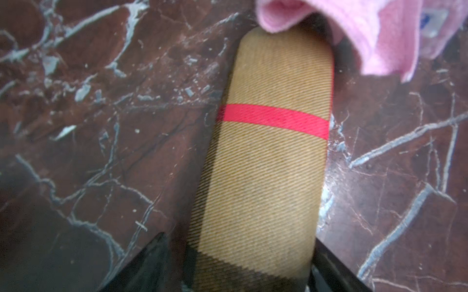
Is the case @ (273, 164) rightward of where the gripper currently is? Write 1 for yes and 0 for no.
1
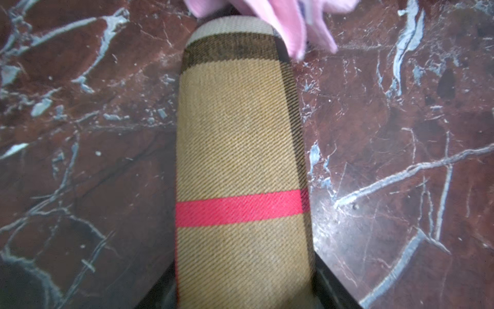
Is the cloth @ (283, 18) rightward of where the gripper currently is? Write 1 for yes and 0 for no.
1
